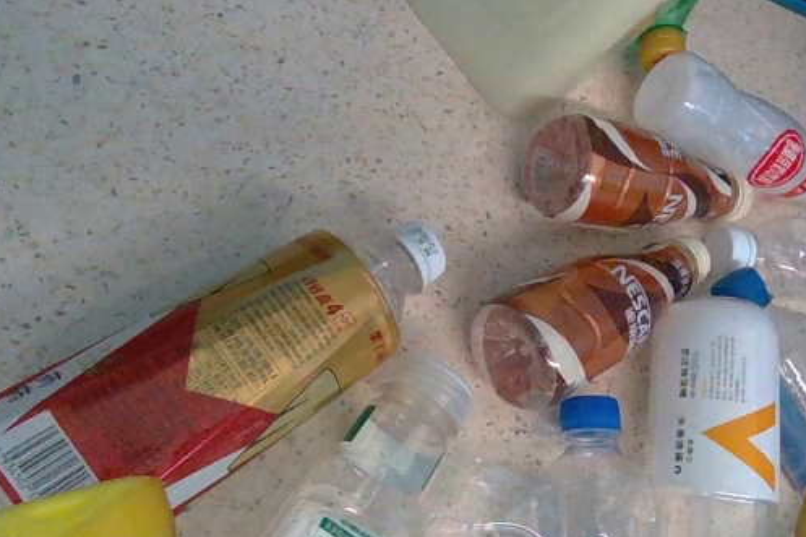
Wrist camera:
To shove the brown bottle located at x=547, y=336 toward the middle of the image, which side of it do you press on, left or right?
(A) right (B) left
(A)
Should the operator aim the camera further right or left to frame the brown bottle located at x=547, y=336 in the middle?
(A) left (B) right
(B)
After a pan to centre the blue cap located at x=587, y=412 that stops halfway, on which side of centre does the blue cap located at x=587, y=412 remain, left or right?
(A) right (B) left
(A)
